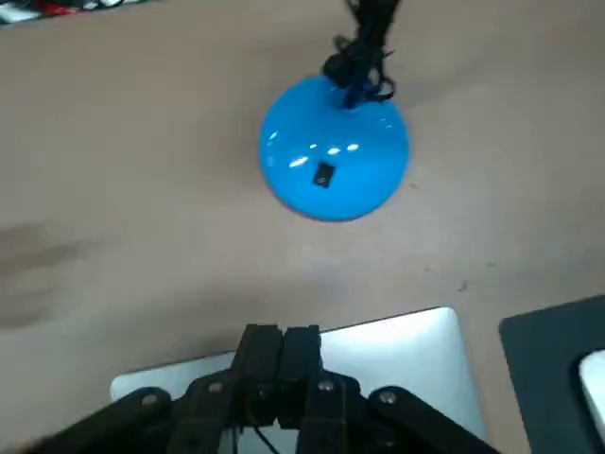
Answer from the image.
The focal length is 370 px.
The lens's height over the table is 33 centimetres.
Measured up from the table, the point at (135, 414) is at 24 centimetres.
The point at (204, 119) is 0 centimetres above the table.
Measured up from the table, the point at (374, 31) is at 12 centimetres.
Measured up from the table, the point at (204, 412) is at 24 centimetres.
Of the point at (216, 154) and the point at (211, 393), the point at (211, 393) is higher.
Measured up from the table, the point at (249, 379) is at 22 centimetres.
